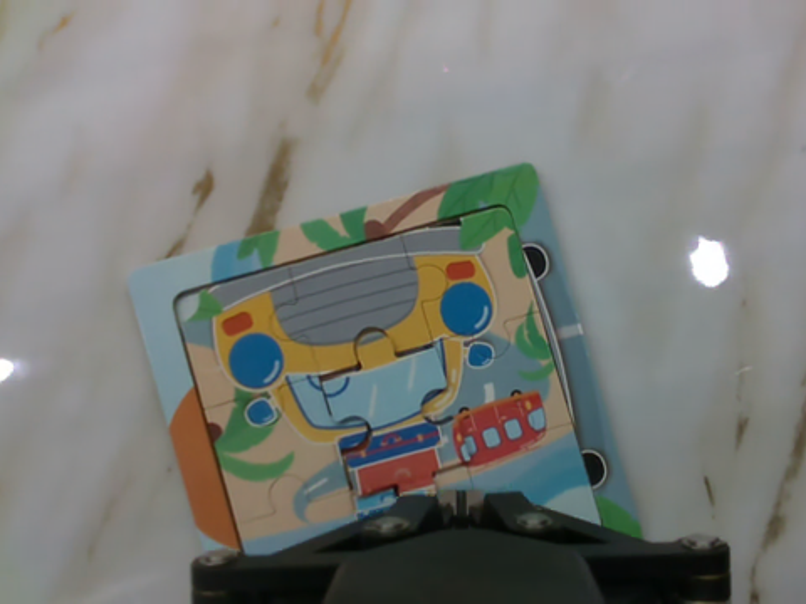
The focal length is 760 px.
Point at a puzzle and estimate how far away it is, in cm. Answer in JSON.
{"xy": [360, 344], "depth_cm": 26.3}
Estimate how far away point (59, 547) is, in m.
0.259
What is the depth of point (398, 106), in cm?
27.1
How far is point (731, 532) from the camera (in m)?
0.274
